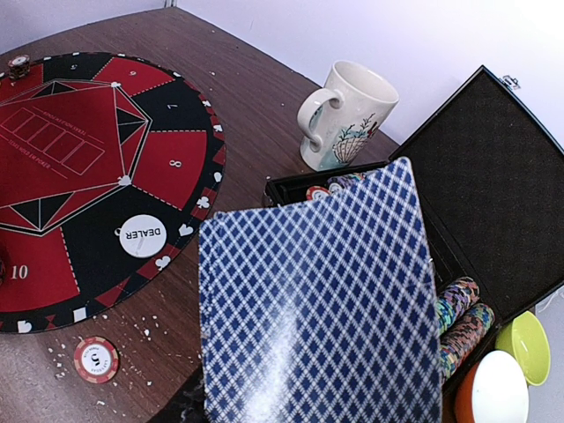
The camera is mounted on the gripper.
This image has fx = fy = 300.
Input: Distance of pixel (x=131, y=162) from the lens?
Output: Pixel (x=131, y=162) lies at roughly 0.315 metres from the camera.
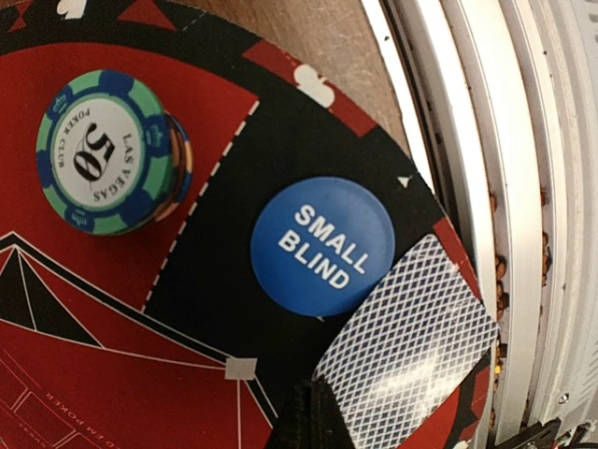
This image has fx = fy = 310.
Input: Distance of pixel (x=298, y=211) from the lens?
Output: Pixel (x=298, y=211) lies at roughly 0.098 metres from the camera.
